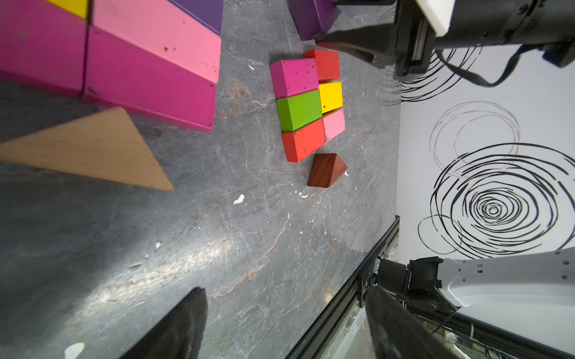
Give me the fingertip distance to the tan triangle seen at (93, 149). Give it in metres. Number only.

0.098

